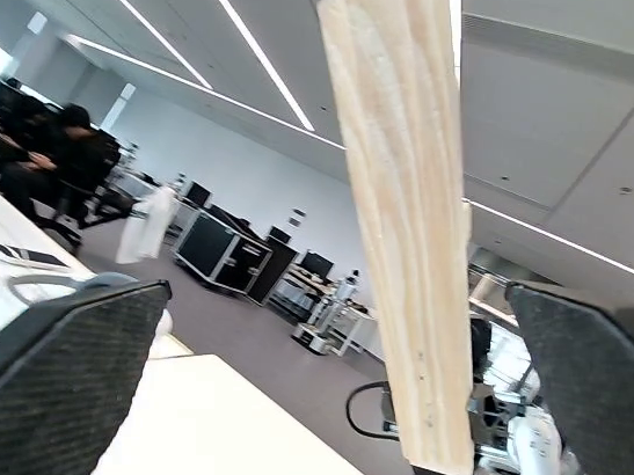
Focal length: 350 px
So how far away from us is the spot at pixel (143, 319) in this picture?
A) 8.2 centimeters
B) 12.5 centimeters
A
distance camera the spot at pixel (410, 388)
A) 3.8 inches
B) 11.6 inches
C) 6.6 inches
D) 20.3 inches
C
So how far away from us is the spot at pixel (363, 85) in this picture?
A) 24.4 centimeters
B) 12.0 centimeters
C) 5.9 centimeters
B
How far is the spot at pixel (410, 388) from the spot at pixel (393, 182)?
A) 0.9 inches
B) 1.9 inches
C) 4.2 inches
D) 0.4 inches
C
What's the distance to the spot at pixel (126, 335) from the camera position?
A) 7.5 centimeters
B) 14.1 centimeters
A
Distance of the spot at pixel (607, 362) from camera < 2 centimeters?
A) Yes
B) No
B
